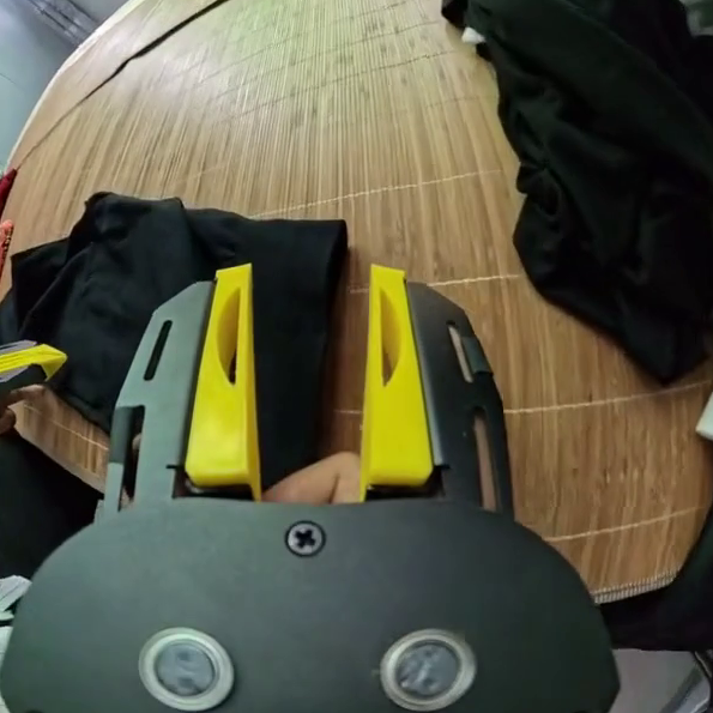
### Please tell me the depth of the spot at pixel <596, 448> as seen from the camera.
approximately 18.0 cm

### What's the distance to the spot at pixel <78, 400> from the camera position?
approximately 31.0 cm

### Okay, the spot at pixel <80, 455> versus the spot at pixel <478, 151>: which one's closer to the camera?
the spot at pixel <478, 151>

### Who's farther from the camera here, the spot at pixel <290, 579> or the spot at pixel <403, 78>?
the spot at pixel <403, 78>

